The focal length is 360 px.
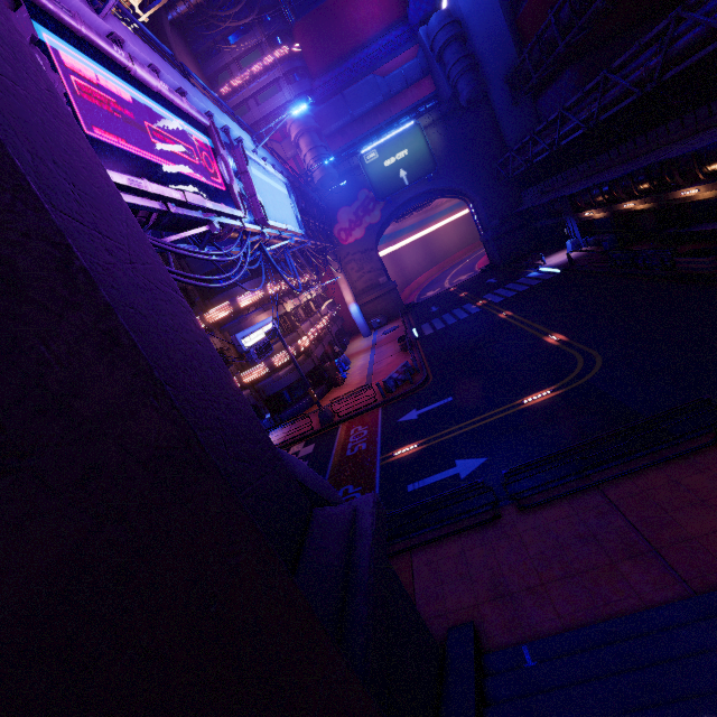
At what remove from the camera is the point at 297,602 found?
2.13m

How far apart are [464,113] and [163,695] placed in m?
48.3

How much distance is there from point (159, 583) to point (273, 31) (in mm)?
63172

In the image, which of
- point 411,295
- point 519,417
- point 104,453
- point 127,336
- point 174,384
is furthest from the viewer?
point 411,295

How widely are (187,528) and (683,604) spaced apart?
8073 mm

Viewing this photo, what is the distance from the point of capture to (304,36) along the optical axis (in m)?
46.9

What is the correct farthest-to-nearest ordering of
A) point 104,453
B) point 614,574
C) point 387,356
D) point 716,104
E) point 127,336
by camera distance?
1. point 387,356
2. point 716,104
3. point 614,574
4. point 127,336
5. point 104,453

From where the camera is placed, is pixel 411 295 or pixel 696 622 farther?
pixel 411 295

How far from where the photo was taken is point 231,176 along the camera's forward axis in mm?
11945

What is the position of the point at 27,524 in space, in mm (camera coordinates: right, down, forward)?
(-1017, 511, 1102)

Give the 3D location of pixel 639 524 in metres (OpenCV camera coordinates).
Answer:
(5.86, 3.48, 7.49)

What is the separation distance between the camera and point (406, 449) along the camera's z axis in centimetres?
1498

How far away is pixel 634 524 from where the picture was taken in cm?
754

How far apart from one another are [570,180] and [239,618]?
36500mm

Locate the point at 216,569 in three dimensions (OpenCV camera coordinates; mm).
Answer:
(-668, 995, 1689)

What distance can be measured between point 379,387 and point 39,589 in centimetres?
2006

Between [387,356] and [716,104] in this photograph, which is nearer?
[716,104]

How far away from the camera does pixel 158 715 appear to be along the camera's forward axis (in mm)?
1206

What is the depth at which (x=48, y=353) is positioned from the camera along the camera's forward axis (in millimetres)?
1396

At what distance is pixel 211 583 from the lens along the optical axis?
5.34 ft

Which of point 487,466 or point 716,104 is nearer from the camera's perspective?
point 487,466

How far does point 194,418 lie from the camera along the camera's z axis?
12.4ft

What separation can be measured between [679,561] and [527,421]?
6.52 metres
